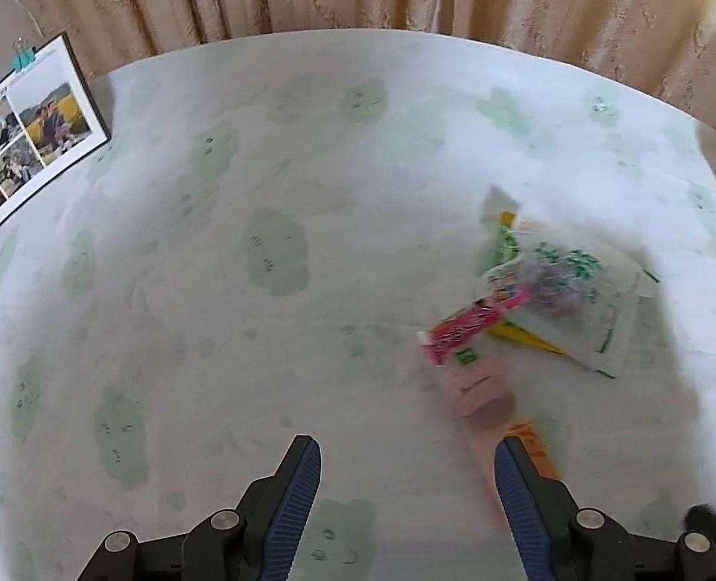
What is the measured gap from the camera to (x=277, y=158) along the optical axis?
11.54 inches

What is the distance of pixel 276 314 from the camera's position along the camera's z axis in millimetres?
239

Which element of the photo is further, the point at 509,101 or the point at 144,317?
the point at 509,101

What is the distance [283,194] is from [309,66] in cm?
16.1

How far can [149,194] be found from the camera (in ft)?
0.949

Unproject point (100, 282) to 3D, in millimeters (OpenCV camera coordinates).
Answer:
(-204, -14, 259)

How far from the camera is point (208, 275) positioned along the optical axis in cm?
25.4

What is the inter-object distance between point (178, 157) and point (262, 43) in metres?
0.143

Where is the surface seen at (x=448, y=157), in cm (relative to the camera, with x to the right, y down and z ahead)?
(6.7, -10.6, 28.6)

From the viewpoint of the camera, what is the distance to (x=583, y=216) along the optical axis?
263 mm

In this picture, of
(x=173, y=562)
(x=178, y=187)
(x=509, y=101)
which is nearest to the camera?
(x=173, y=562)

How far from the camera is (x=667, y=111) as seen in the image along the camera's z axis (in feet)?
1.014

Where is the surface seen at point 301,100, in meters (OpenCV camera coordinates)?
(-0.055, -0.174, 0.322)

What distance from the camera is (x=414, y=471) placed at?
0.645 ft

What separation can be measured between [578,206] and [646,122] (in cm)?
19.5

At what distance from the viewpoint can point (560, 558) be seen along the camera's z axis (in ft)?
0.180

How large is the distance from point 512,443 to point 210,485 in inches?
7.10

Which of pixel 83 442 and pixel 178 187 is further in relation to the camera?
pixel 178 187

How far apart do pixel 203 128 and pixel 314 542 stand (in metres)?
0.340

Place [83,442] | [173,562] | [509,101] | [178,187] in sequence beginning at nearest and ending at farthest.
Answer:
[173,562]
[83,442]
[178,187]
[509,101]

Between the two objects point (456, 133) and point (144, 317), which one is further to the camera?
point (456, 133)

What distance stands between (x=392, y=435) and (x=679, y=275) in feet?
0.879

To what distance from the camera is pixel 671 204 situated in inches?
10.66
